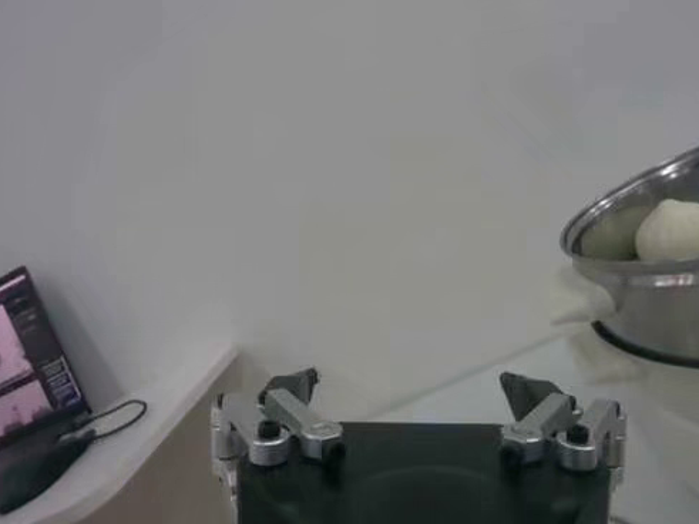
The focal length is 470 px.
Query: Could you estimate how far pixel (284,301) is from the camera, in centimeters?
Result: 74.2 centimeters
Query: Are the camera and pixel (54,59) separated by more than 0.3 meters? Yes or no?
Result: yes
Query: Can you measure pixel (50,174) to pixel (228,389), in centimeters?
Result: 43.3 centimeters
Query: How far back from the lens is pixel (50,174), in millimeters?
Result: 763 millimeters
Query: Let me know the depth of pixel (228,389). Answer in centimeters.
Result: 78.2 centimeters
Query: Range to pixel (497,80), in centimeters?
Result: 63.1 centimeters
